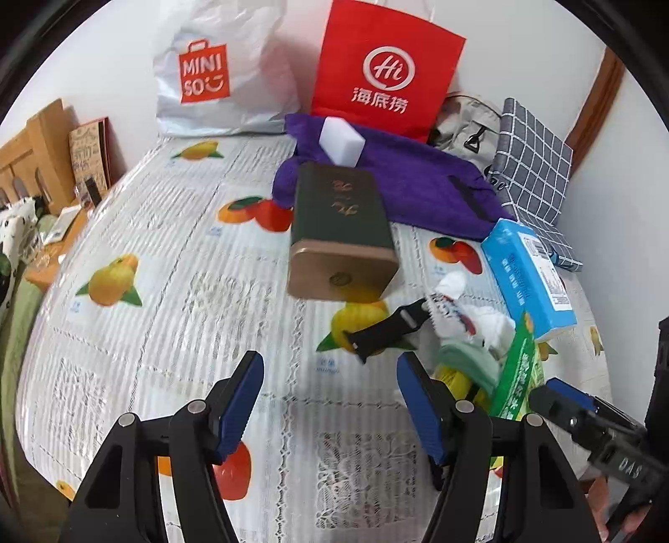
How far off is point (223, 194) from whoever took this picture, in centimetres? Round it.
27 centimetres
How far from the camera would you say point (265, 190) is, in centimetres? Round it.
29 centimetres
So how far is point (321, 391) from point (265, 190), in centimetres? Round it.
23 centimetres
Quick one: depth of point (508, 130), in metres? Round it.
0.32 metres
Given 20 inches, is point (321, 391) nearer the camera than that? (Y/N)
Y
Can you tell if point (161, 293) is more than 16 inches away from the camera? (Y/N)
N
